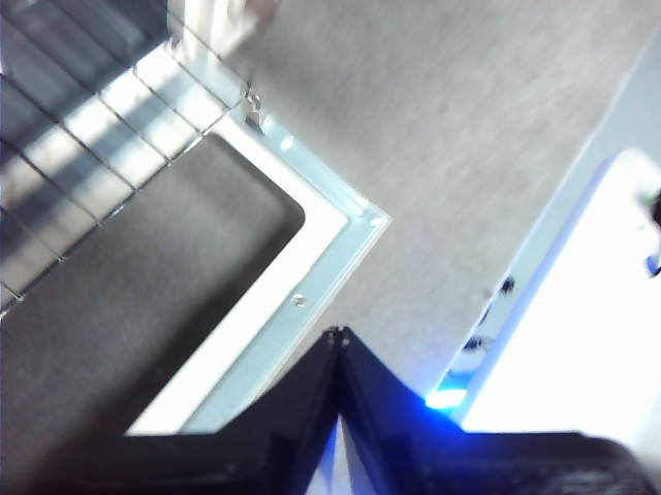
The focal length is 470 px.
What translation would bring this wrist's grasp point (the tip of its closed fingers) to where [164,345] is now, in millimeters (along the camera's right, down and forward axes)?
(-109, 32, 171)

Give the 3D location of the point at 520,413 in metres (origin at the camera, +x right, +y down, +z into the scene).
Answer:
(0.141, 0.128, 0.365)

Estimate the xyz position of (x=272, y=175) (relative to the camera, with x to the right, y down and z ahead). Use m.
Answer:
(-0.049, -0.054, 0.346)

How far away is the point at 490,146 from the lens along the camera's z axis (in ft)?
1.37

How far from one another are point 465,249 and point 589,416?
169mm

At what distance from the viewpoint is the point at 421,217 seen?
0.38 meters

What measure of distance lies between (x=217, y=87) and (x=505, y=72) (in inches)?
10.74

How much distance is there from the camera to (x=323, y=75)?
15.04 inches

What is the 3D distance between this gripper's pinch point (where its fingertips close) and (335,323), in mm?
212

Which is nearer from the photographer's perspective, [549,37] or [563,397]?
[563,397]

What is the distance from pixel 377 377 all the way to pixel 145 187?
265 mm

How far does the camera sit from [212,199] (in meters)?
0.33

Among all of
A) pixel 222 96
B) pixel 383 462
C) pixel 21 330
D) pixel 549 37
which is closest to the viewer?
pixel 383 462

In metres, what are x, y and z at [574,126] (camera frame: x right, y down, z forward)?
(0.230, -0.119, 0.459)

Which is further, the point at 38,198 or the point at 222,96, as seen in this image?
the point at 222,96

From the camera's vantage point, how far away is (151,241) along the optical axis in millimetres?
307

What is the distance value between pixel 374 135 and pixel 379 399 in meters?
0.32

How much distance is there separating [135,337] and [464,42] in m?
0.38

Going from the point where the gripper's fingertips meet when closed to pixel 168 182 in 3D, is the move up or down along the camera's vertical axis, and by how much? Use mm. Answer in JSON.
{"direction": "up", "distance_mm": 75}

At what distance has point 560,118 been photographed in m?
0.46

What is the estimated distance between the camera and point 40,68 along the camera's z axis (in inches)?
11.48

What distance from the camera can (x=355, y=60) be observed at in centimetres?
39.6

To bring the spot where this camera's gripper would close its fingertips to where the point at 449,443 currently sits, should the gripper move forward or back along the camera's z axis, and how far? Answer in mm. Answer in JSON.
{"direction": "back", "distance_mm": 68}

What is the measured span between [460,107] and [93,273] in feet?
1.06

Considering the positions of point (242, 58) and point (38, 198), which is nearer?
point (38, 198)

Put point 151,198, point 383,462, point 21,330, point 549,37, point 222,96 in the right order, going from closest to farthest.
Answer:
point 383,462 < point 21,330 < point 151,198 < point 222,96 < point 549,37

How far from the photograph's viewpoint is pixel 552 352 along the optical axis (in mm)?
387
